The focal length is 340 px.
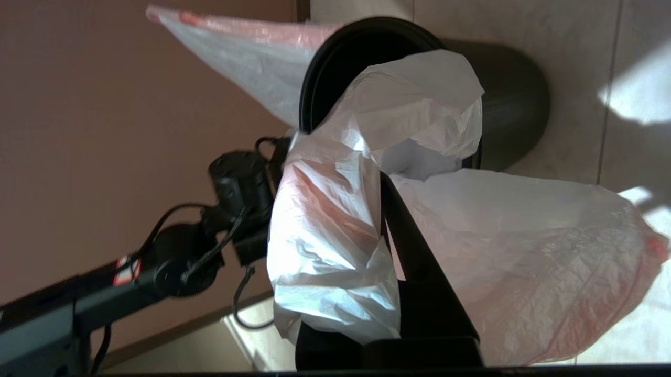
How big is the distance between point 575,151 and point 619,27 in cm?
15.4

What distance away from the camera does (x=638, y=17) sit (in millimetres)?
390

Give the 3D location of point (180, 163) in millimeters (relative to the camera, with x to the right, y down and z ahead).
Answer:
(-304, -49, 660)

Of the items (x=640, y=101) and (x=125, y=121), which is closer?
(x=640, y=101)

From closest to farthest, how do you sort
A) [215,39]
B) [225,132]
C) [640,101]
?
[640,101], [215,39], [225,132]

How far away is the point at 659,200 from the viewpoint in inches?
15.58

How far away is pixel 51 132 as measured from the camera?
524 millimetres

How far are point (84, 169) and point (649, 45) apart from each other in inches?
32.04

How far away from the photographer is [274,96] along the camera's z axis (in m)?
0.606

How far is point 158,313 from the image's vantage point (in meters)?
0.674

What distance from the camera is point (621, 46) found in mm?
404

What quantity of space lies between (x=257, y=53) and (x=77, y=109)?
0.305 m

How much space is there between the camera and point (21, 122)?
0.500 m

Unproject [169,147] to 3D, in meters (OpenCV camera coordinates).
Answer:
(-0.317, -0.078, 0.642)

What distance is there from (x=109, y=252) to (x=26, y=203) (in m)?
0.142

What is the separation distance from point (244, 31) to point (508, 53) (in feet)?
1.216

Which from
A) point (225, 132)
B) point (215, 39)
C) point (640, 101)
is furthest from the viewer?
point (225, 132)

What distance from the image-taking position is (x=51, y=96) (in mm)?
518

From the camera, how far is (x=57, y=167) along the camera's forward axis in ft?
1.757

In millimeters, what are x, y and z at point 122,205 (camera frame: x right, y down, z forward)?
(-382, 30, 604)

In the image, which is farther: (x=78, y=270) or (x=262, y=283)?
(x=262, y=283)

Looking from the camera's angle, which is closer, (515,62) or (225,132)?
(515,62)

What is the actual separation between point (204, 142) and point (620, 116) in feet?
2.226
